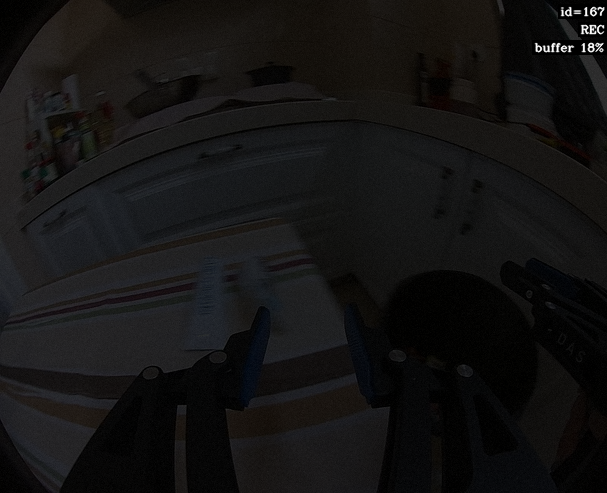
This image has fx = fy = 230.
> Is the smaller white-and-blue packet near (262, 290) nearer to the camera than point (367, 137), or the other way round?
smaller white-and-blue packet near (262, 290)
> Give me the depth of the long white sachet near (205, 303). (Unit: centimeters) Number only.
20.9
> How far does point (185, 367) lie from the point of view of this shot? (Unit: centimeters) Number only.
17.1
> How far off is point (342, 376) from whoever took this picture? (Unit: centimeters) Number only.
16.3
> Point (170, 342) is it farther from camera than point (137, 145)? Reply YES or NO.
NO
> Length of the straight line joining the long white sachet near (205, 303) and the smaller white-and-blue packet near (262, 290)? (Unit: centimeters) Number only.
6.5
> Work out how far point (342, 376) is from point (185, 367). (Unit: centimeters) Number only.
13.8
